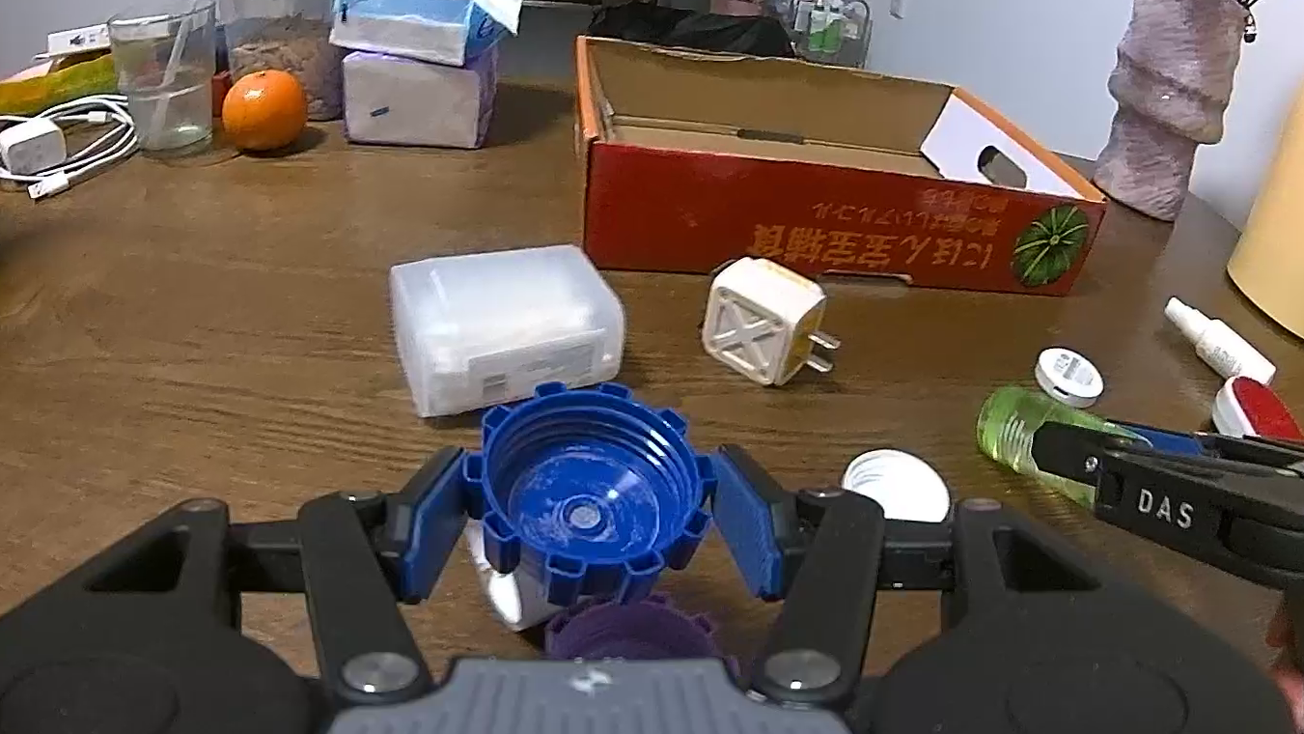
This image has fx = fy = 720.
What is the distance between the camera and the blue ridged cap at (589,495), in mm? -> 153 mm
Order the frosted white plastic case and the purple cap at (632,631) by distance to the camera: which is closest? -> the purple cap
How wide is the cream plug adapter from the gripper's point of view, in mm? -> 49 mm
